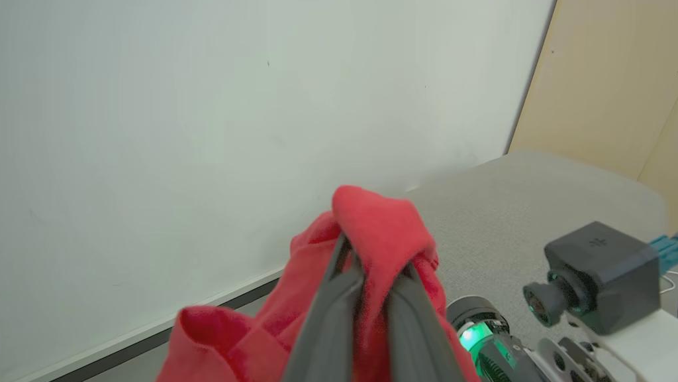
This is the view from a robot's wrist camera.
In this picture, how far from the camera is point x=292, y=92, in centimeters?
74 cm
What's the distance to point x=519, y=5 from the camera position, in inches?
47 in
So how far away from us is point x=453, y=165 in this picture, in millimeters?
1286 mm
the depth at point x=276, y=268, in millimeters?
886 mm
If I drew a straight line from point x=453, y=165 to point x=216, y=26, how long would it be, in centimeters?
99 cm
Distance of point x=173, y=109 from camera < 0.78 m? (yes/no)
Yes
